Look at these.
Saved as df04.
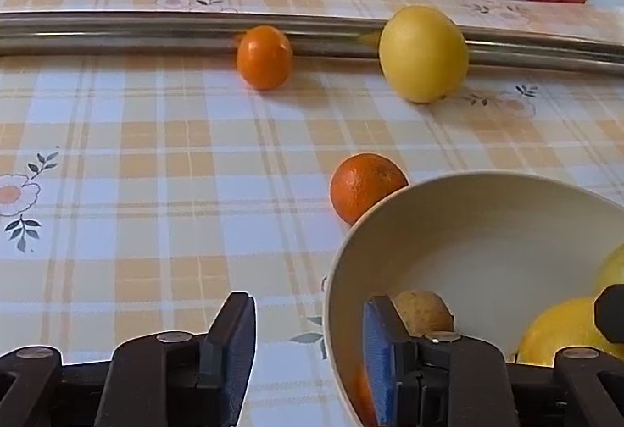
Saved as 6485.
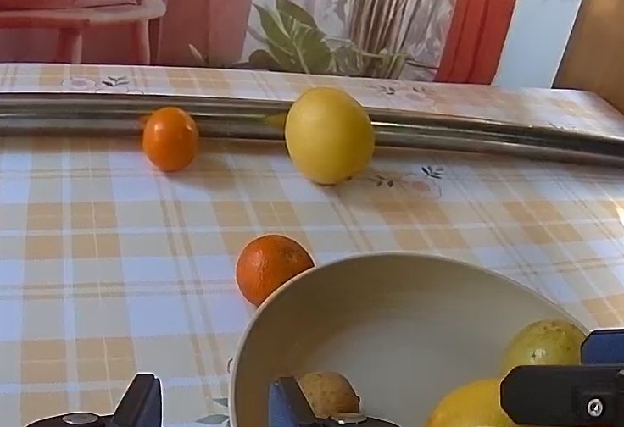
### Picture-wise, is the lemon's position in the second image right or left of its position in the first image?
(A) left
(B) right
A

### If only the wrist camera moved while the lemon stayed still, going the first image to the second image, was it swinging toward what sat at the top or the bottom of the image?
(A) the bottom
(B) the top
B

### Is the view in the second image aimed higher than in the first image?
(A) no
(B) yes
B

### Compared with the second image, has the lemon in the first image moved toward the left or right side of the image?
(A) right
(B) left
A

